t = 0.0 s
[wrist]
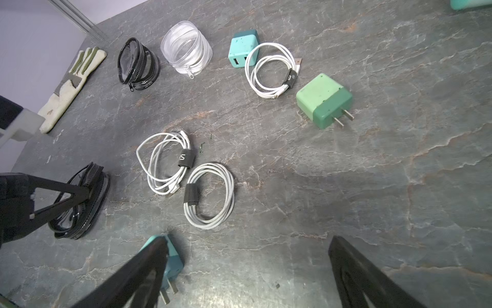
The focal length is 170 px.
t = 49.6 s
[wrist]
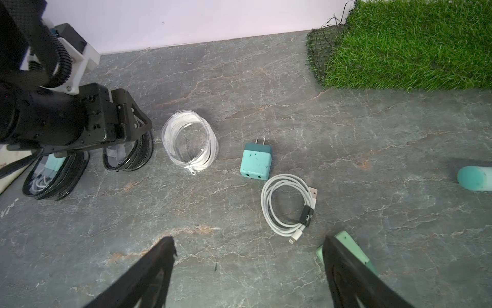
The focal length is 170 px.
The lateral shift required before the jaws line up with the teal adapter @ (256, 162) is 1.2 cm to the right.
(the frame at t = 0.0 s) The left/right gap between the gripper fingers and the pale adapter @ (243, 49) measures 0.8 cm to the left.
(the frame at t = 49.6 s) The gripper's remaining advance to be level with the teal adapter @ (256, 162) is 15.3 cm.
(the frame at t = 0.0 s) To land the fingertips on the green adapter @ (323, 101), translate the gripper 8.1 cm to the right, 4.8 cm up and 12.6 cm forward.
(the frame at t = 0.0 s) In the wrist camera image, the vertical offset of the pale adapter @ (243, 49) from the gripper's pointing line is 9.8 cm up.
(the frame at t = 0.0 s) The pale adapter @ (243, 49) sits 26.1 cm from the camera.
